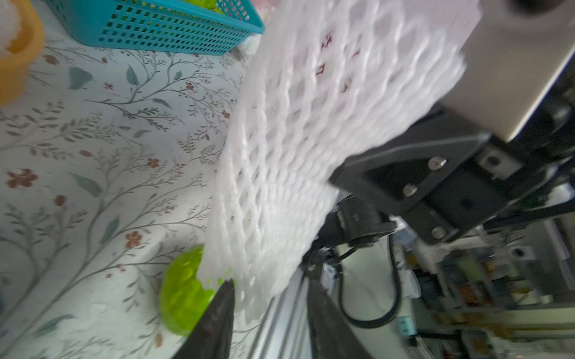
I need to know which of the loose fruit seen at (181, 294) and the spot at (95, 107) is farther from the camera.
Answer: The spot at (95, 107) sits farther back.
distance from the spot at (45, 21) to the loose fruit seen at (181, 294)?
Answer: Straight line: 309 mm.
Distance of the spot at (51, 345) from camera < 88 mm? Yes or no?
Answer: No
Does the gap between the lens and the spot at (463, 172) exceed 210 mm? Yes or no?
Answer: No
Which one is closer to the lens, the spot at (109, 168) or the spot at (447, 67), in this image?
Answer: Pretty sure it's the spot at (447, 67).
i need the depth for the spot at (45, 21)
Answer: 218 mm.
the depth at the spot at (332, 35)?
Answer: 54 mm.
